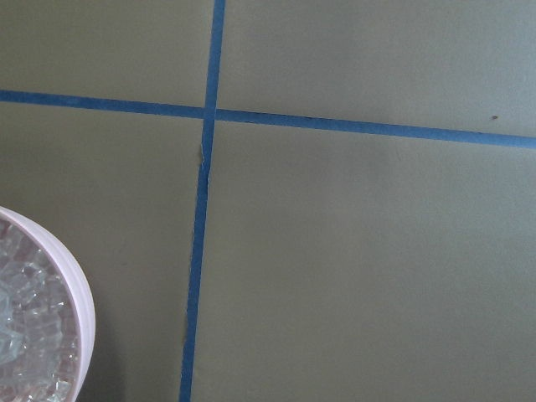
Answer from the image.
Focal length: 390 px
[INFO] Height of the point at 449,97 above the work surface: 0.000 metres.
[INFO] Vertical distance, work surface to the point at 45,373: 0.053 metres.
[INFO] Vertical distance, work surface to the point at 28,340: 0.056 metres.
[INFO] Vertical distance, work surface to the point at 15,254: 0.060 metres.
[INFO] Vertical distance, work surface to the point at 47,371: 0.053 metres.
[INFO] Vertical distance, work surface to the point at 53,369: 0.053 metres.
